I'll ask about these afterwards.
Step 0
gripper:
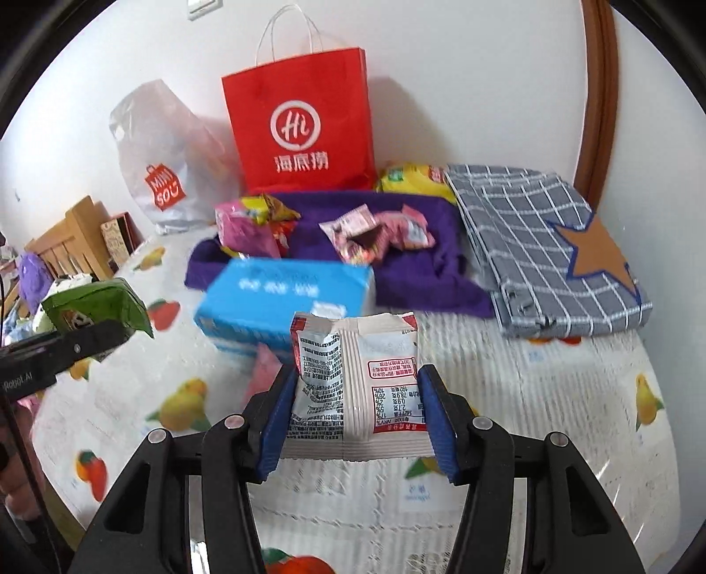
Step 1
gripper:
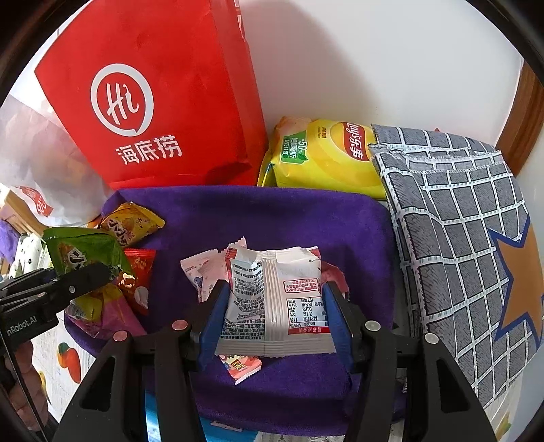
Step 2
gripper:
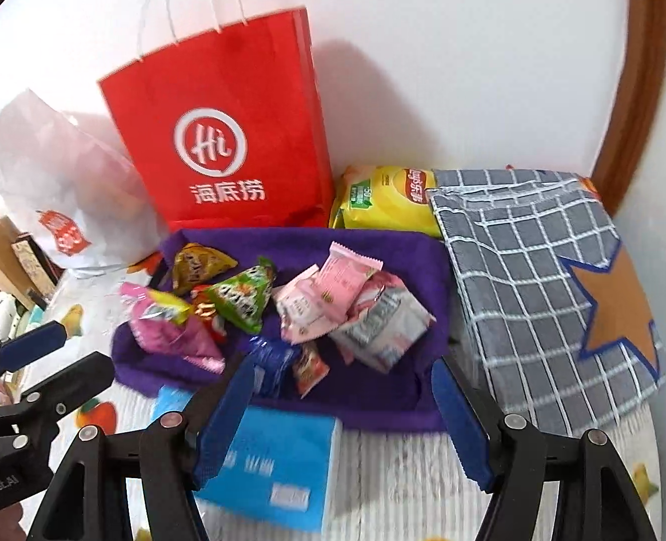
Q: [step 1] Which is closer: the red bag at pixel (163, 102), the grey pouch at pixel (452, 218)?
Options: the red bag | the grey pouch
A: the red bag
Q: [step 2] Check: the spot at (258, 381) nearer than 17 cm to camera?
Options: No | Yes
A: No
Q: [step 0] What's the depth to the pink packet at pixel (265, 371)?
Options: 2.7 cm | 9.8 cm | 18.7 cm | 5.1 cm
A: 18.7 cm
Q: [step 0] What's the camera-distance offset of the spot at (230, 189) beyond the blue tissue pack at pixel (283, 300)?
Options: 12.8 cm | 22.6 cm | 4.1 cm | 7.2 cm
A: 22.6 cm
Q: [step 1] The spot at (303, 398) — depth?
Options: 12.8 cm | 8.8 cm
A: 12.8 cm
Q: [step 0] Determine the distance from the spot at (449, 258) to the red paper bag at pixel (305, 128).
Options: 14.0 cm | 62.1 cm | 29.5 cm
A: 29.5 cm
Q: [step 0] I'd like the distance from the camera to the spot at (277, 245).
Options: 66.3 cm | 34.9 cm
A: 34.9 cm
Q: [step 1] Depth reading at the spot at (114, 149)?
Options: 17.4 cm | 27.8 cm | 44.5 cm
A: 17.4 cm
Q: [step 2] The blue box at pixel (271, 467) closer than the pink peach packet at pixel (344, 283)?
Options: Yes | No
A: Yes
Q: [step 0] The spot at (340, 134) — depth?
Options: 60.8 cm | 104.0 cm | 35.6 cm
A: 35.6 cm
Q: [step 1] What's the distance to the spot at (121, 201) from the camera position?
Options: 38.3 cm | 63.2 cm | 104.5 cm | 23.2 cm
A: 23.2 cm
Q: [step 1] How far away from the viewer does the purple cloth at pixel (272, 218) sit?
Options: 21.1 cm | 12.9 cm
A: 21.1 cm
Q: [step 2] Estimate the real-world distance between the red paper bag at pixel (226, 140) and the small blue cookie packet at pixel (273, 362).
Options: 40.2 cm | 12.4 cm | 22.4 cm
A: 22.4 cm
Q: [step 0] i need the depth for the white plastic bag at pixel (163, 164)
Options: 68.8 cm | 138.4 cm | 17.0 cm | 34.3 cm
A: 34.3 cm
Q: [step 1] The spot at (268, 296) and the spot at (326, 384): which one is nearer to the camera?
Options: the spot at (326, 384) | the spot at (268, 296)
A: the spot at (268, 296)
